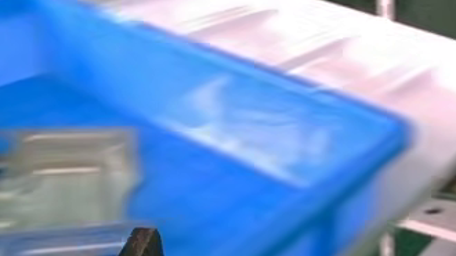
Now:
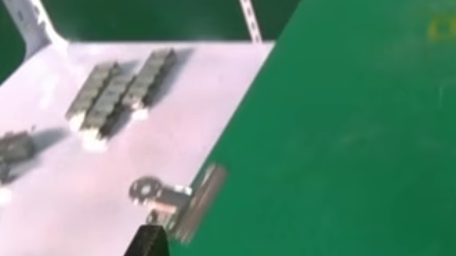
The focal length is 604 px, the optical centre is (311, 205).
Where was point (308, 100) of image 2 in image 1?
out of view
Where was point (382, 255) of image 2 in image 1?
out of view
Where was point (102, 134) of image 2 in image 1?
out of view
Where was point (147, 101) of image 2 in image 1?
out of view
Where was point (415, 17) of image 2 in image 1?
out of view
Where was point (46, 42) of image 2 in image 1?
out of view
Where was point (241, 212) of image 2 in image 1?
out of view
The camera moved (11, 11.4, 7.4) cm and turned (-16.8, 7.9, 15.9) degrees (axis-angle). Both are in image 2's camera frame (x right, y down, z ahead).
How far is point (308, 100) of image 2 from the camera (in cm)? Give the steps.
In image 1: out of view, so can't triangulate
Depth by eye ≈ 50.3 cm
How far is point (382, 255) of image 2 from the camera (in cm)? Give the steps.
In image 1: out of view, so can't triangulate
Depth by eye ≈ 37.5 cm
